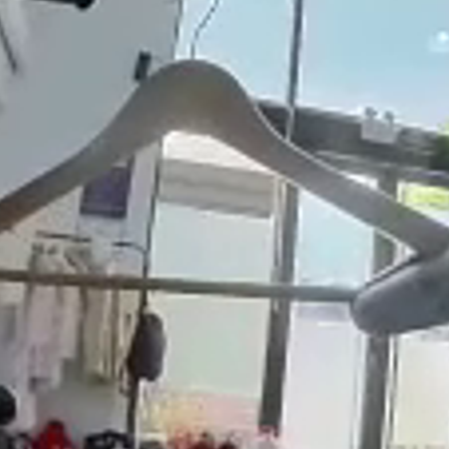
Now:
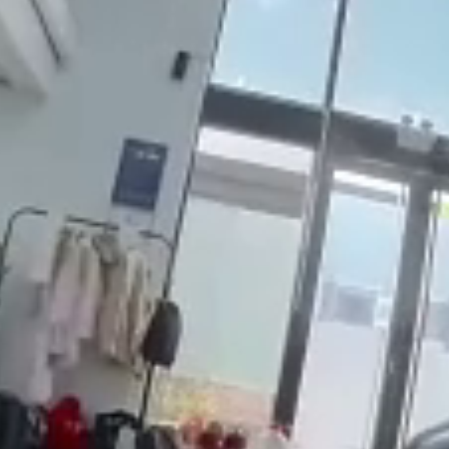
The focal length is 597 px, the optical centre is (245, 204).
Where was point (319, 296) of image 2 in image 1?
[296, 295]
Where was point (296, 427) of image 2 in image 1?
[283, 430]
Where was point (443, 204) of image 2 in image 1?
[408, 195]
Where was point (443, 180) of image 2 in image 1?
[407, 171]
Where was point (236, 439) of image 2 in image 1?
[228, 448]
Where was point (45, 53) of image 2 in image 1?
[1, 59]
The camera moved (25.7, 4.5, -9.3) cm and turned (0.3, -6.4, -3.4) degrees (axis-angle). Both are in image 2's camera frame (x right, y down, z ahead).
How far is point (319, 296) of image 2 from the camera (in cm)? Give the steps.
Same point in image 1: (296, 295)
Lens distortion: small
With the camera's turn undone = (296, 295) rotated by (-0.3, 6.4, 3.4) degrees = (358, 305)
Shift in x = 358 - 319 = 39 px
Pixels from centre = 358 - 245 = 113 px
Depth = (focal length * move right - pixels from centre * move ahead) / shift = (597 * 25.7 - 113 * (-9.3)) / 39 = (15342.9 - (-1050.9)) / 39 = 16393.8 / 39 = 420.4 cm
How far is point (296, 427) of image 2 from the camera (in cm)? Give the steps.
Same point in image 1: (283, 430)
Lens distortion: too large to triangulate
Depth by eye ≈ 404.1 cm
